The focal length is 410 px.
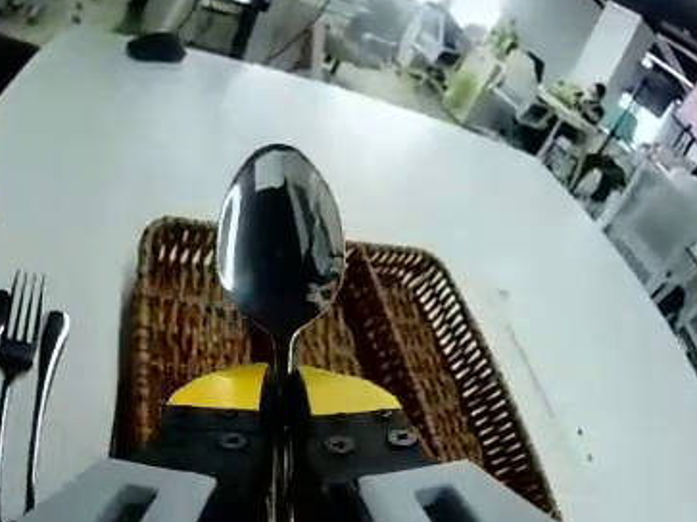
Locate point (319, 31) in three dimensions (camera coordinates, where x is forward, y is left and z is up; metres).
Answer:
(2.098, 0.132, 1.329)

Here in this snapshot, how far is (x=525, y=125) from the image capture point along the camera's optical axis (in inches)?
131.77

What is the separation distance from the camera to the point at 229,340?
0.27m

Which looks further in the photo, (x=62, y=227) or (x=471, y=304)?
(x=471, y=304)

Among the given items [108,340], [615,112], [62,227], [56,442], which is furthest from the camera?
[615,112]

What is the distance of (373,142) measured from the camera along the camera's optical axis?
0.61 metres

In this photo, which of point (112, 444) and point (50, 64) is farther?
point (50, 64)

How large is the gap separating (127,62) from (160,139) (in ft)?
0.67

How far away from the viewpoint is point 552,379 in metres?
0.40

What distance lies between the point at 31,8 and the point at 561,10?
5889mm

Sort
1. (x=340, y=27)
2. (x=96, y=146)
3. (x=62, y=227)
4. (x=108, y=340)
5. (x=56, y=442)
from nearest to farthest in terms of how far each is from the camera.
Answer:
1. (x=56, y=442)
2. (x=108, y=340)
3. (x=62, y=227)
4. (x=96, y=146)
5. (x=340, y=27)

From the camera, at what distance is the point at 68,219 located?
262 mm

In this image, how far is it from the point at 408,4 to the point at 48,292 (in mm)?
3629

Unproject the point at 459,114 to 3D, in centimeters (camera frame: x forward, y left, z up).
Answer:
(360.3, -110.1, 134.7)

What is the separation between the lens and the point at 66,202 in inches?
10.64

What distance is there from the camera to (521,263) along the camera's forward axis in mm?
552

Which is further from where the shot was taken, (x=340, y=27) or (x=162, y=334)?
(x=340, y=27)

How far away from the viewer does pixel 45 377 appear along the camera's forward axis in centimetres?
18.4

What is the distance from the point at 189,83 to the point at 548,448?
618mm

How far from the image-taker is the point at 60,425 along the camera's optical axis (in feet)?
0.57

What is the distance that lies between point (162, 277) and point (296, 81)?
1.685 feet

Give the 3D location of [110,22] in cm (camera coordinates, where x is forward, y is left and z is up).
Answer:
(211.9, 163.7, 164.9)

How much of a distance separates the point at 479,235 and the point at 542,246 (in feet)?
0.54
